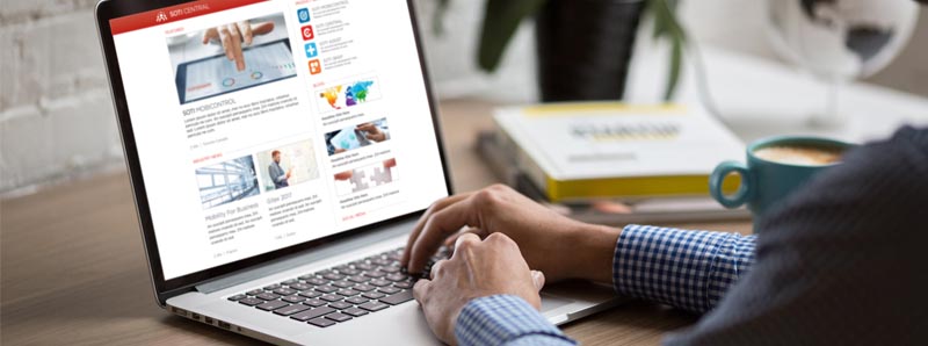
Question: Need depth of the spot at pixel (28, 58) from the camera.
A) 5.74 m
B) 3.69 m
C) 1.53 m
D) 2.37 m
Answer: C

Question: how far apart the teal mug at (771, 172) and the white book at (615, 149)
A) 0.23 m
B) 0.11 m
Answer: A

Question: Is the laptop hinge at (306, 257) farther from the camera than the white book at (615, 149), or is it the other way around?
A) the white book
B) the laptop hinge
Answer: A

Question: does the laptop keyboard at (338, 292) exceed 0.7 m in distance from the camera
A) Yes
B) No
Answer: A

